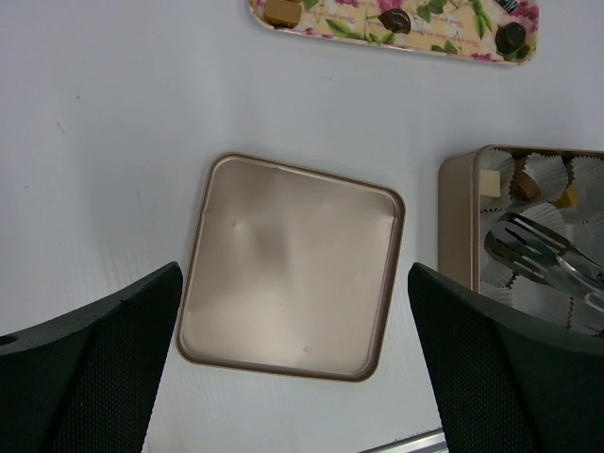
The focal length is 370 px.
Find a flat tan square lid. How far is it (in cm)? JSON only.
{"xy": [284, 217], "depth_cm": 34.0}
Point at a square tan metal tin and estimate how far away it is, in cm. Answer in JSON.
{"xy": [457, 226], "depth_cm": 34.5}
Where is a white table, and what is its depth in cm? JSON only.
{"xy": [104, 132], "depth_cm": 30.7}
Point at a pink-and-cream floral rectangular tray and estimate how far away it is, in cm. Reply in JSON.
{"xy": [444, 28], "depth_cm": 37.0}
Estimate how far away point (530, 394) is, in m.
0.07
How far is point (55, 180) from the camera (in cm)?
30.0
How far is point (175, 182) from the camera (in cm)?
32.0
